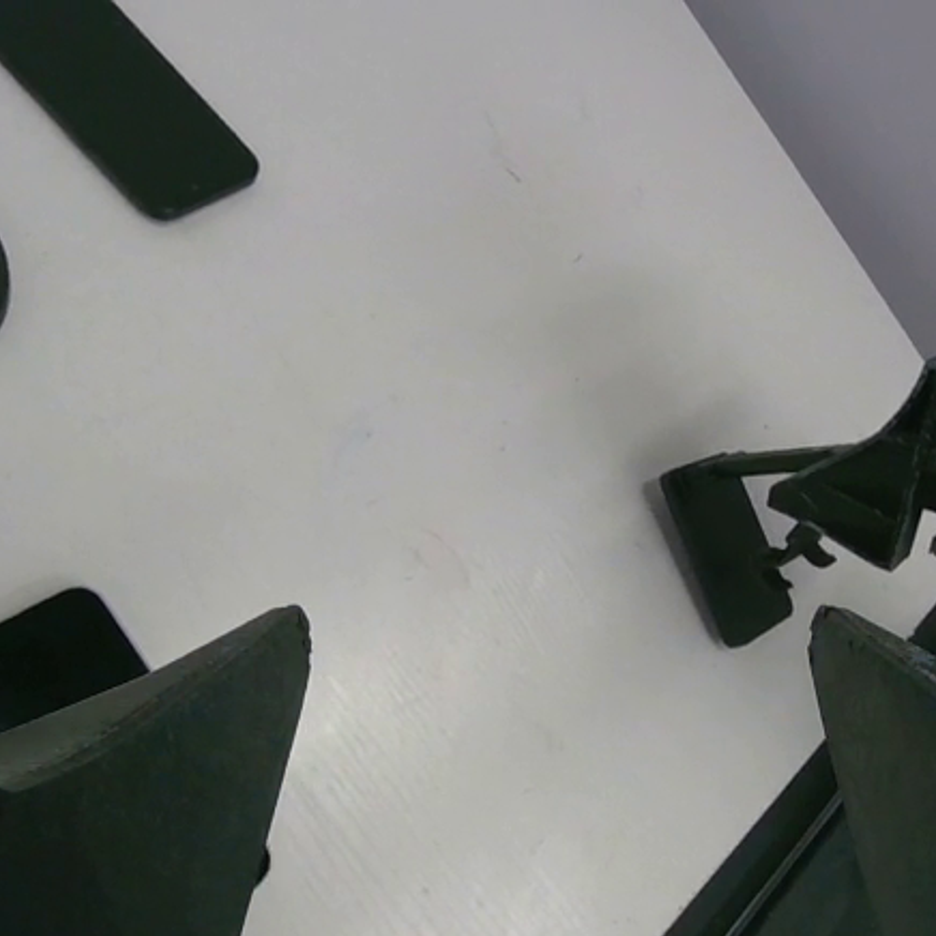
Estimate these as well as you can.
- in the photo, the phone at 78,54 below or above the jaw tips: above
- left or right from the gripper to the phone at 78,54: left
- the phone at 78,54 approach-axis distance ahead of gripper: 36.9 cm
